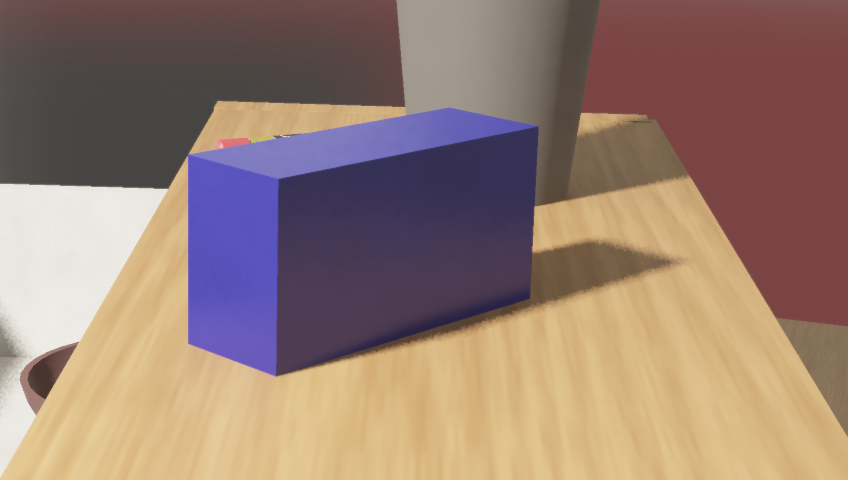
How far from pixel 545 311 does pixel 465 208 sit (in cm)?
4.2

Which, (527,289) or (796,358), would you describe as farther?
(527,289)

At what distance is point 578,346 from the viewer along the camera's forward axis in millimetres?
494

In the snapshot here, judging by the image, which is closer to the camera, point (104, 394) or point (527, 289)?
point (104, 394)

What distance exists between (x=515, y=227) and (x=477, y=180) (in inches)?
0.96

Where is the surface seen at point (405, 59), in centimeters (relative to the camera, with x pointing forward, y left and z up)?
(64.2, 0.7, 6.4)

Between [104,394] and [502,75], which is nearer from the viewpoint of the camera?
[104,394]

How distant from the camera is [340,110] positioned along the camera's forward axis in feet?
2.61

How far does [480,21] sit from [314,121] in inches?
6.85

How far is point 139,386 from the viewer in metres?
0.45

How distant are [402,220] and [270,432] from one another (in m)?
0.09

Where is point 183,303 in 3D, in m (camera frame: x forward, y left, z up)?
(0.519, 0.069, -0.018)

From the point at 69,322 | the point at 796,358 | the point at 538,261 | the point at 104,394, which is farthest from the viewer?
the point at 69,322

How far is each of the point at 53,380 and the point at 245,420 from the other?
306 mm

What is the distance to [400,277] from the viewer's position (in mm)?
490

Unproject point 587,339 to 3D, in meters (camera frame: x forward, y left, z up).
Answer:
(0.500, -0.045, -0.028)

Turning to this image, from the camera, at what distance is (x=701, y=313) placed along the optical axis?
0.53m

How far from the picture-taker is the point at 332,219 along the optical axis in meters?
0.47

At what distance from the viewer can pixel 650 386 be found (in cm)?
46.4

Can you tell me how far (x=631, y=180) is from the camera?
0.69m

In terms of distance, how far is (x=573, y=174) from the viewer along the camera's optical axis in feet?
2.27

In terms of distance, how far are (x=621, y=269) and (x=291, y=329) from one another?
0.470 feet

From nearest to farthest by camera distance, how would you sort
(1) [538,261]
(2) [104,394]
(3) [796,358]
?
(2) [104,394], (3) [796,358], (1) [538,261]
